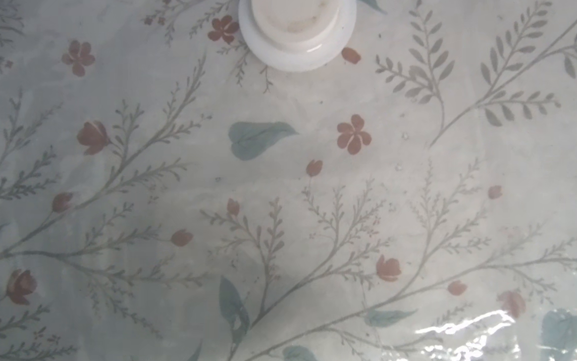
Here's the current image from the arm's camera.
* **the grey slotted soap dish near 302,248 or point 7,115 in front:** No grey slotted soap dish in this image.
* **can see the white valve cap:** Yes.
